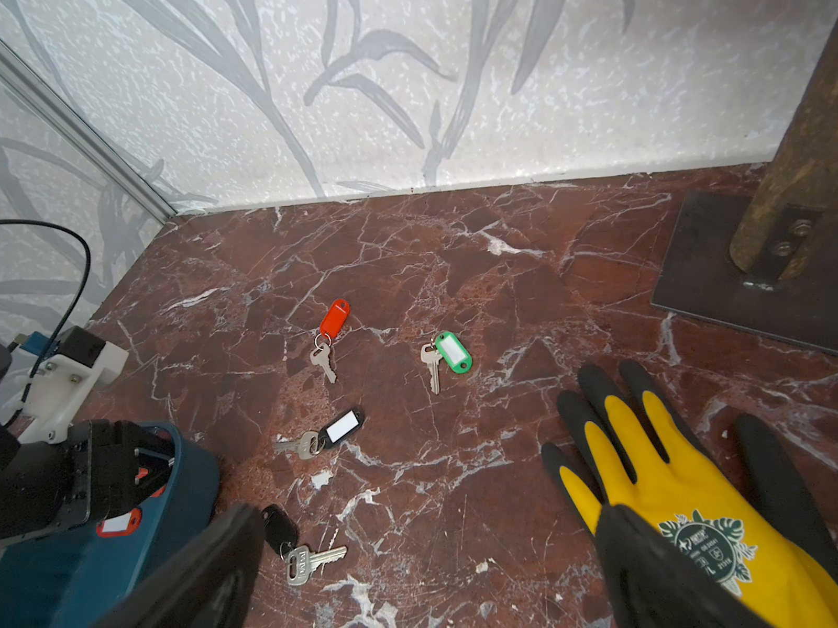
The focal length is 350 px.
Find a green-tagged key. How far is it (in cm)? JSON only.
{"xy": [455, 354], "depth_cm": 35.1}
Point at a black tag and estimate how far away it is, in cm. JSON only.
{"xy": [350, 419], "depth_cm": 34.6}
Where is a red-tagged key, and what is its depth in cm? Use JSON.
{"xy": [336, 317], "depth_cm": 41.3}
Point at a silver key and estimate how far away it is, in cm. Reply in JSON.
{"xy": [301, 561], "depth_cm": 29.2}
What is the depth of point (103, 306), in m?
0.603
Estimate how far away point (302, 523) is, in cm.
31.0
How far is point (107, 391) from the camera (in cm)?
48.2
